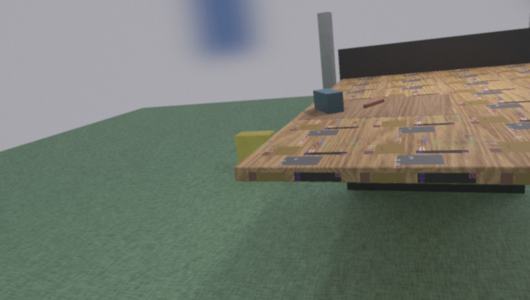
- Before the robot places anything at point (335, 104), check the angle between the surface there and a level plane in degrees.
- 90 degrees.
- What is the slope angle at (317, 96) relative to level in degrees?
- 90 degrees.
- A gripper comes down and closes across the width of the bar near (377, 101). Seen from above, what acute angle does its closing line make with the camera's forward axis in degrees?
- 41 degrees.
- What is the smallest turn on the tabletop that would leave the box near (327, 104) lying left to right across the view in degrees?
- 77 degrees.
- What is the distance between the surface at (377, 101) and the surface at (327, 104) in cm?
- 17.8 centimetres.
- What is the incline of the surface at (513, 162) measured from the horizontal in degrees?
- 0 degrees.
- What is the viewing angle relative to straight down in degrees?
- 74 degrees.
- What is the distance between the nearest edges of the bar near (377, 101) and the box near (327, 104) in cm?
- 6.6 centimetres.
